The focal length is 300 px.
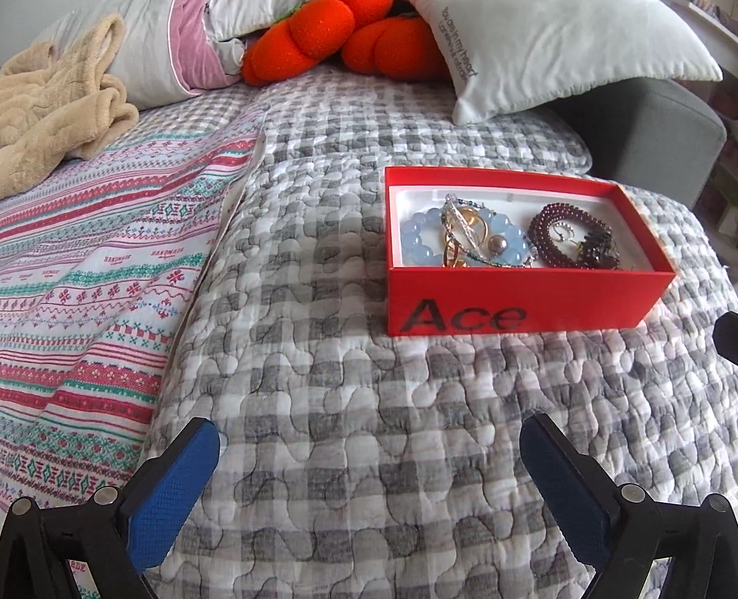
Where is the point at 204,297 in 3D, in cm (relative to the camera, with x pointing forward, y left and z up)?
(24.4, 12.2, 0.2)

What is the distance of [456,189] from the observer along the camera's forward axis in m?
0.227

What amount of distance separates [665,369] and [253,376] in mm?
271

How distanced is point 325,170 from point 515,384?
25.9 cm

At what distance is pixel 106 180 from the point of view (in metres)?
0.434

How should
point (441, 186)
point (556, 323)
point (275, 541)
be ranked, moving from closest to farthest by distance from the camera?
point (275, 541)
point (556, 323)
point (441, 186)

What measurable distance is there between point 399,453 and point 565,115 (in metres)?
0.553

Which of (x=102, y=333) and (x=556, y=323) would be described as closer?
(x=556, y=323)

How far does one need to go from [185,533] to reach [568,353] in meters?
0.242

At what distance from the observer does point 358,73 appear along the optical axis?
0.602m

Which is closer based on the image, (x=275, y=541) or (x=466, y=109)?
(x=275, y=541)

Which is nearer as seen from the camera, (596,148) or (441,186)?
(441,186)

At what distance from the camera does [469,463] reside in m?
0.158

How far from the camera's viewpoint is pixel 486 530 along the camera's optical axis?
135mm

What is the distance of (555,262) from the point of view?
0.191 meters

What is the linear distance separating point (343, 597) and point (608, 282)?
0.209m

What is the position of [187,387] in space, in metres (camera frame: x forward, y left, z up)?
(0.196, 0.113, -0.054)

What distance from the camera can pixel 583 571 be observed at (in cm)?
11.1

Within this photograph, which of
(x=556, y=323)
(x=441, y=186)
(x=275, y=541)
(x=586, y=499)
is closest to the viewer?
(x=586, y=499)

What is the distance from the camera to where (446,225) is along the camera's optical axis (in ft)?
0.642

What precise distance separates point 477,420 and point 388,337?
0.232ft

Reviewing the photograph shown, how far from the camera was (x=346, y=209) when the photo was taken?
283 millimetres

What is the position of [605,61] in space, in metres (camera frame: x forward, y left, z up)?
(0.283, -0.283, 0.291)
